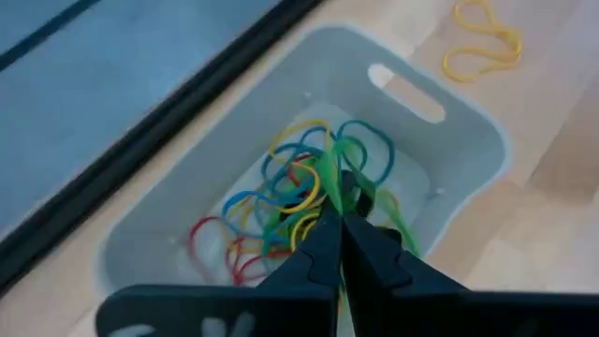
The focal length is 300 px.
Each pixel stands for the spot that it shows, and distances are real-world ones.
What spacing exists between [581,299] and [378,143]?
0.714ft

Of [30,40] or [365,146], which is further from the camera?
[30,40]

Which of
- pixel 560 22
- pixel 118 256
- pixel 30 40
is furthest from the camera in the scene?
pixel 30 40

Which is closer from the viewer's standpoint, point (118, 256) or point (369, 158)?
point (118, 256)

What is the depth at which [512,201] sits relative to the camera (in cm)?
24.0

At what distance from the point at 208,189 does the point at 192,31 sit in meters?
0.982

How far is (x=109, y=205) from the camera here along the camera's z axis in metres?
0.229

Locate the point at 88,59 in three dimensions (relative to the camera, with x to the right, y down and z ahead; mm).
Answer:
(-731, -384, 1024)

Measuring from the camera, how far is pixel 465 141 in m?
0.190

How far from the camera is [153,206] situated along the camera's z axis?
0.524 feet

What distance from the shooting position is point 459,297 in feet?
0.115

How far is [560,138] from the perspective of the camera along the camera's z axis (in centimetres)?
25.8

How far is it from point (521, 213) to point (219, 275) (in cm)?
23.6

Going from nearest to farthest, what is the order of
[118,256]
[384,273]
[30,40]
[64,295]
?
[384,273], [118,256], [64,295], [30,40]

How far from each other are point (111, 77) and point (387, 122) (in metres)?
1.081

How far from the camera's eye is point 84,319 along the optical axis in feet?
0.672

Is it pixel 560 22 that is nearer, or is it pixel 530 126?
pixel 530 126

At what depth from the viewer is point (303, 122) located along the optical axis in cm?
24.9

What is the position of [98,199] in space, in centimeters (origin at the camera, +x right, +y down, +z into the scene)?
(-15.3, 2.1, 22.6)

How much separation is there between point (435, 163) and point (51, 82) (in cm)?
123.8

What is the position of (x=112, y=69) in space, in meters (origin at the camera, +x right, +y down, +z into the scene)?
(-0.641, -0.345, 1.015)

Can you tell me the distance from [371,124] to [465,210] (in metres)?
0.100

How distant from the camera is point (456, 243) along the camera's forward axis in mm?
228
